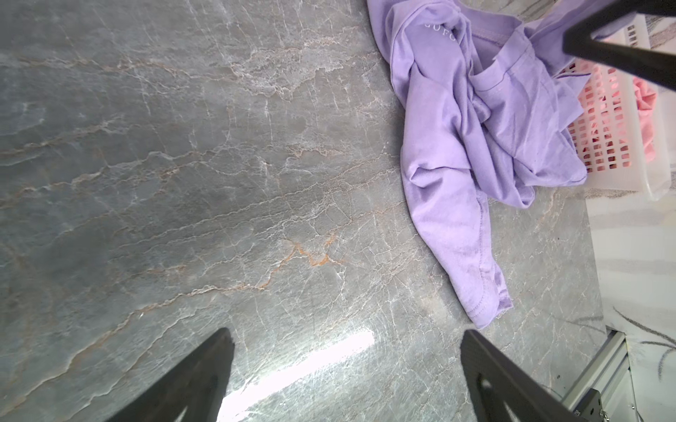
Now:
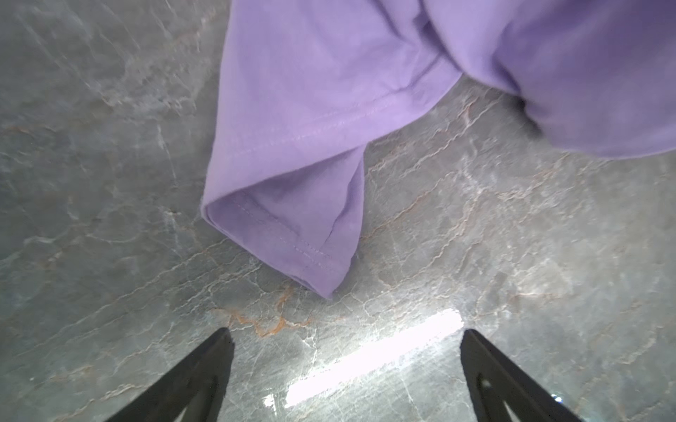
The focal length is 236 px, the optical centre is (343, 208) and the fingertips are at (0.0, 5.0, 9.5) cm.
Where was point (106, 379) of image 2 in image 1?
[195, 279]
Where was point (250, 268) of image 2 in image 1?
[311, 216]
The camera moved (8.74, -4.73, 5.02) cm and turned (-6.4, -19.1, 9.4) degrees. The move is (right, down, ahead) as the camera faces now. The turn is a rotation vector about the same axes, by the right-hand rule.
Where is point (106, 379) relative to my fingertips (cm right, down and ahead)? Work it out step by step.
In image 1: (195, 279)
Lens distortion: small
Without the rotation = (195, 279) rotated by (6.4, 19.1, -9.4) degrees = (300, 258)
Disparity in x = 300 − 106 = 194 px
Pixels from centre = 300 − 343 = -43 px
Depth = (focal length × move right − pixels from centre × move ahead) / disparity = (236 × 8.74 − (-43) × 5.02) / 194 = (2062.64 − (-215.86)) / 194 = 2278.5 / 194 = 11.7 cm
Right of the camera ≈ -11.8 cm
Down from the camera ≈ 7.9 cm
Offset = (right, down, depth) − fingertips = (-11.8, 7.9, 11.7) − (0.0, 5.0, 9.5) = (-11.8, 2.9, 2.2) cm
Is that point where the fingertips would close? no
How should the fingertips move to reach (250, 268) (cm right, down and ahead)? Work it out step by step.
In image 1: (311, 216)
Lens distortion: small
Without the rotation = (311, 216) rotated by (6.4, 19.1, -9.4) degrees = (390, 188)
Disparity in x = 390 − 250 = 140 px
Pixels from centre = 390 − 343 = 47 px
Depth = (focal length × move right − pixels from centre × move ahead) / disparity = (236 × 8.74 − 47 × 5.02) / 140 = (2062.64 − 235.94) / 140 = 1826.7 / 140 = 13.0 cm
Right of the camera ≈ -5.1 cm
Down from the camera ≈ 3.1 cm
Offset = (right, down, depth) − fingertips = (-5.1, 3.1, 13.0) − (0.0, 5.0, 9.5) = (-5.1, -1.9, 3.5) cm
Is that point where the fingertips would close? no
